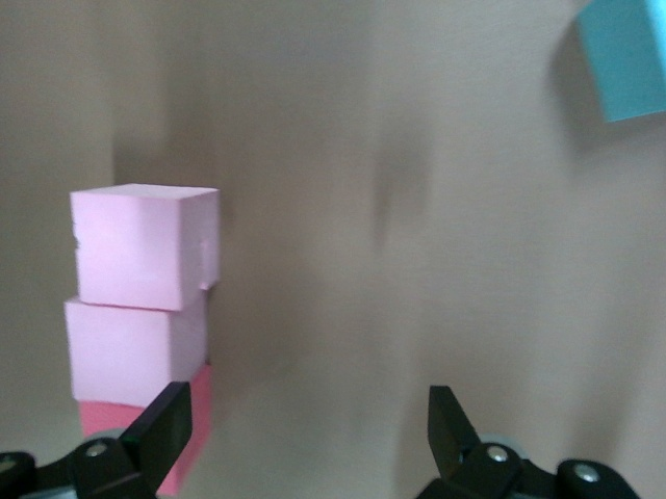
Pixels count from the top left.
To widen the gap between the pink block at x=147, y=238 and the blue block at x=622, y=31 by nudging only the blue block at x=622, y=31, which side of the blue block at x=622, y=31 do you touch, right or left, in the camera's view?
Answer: left
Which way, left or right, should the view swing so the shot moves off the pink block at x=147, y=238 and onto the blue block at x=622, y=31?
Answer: right
